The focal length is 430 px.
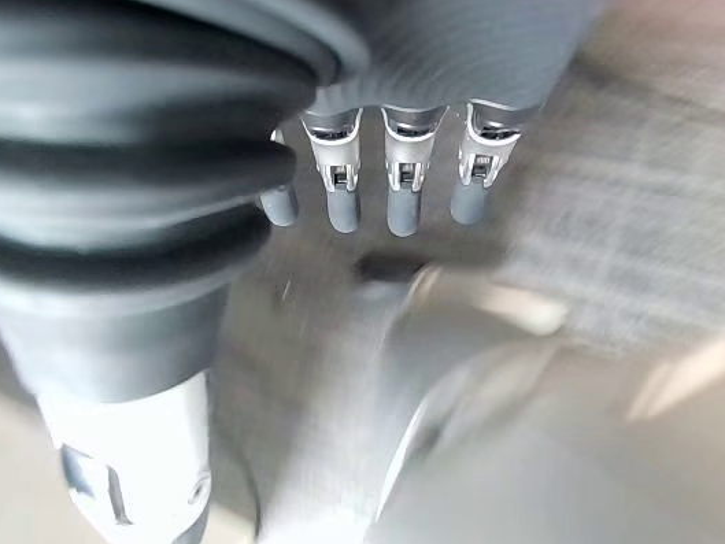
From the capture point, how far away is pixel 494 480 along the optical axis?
13.5 centimetres

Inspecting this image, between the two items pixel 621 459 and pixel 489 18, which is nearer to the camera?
pixel 489 18

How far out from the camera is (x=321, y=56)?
65 mm

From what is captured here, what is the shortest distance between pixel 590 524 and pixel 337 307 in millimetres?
526

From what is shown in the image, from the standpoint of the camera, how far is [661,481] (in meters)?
0.121

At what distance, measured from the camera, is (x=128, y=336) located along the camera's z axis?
0.199 ft

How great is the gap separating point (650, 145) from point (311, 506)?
0.704 meters

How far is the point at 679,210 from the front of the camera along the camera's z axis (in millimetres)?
505

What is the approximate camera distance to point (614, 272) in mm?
531

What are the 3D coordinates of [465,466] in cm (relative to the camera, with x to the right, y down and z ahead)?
(3.4, 6.5, 14.2)

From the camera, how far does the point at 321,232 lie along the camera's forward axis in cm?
62.6

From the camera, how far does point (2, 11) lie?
37 millimetres

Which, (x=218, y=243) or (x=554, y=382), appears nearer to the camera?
(x=218, y=243)

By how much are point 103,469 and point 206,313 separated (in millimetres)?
33

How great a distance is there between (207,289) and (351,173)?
0.119m

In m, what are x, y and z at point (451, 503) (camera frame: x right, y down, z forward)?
(0.029, 0.075, 0.137)

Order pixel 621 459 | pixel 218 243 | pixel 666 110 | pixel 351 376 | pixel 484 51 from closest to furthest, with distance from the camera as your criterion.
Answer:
1. pixel 218 243
2. pixel 484 51
3. pixel 621 459
4. pixel 666 110
5. pixel 351 376

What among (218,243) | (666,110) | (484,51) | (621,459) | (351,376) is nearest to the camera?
(218,243)

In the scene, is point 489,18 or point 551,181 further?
point 551,181

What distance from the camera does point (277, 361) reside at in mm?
676

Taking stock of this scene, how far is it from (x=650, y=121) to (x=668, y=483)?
0.513 metres

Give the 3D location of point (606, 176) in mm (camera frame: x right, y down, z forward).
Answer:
(293, -115, 522)
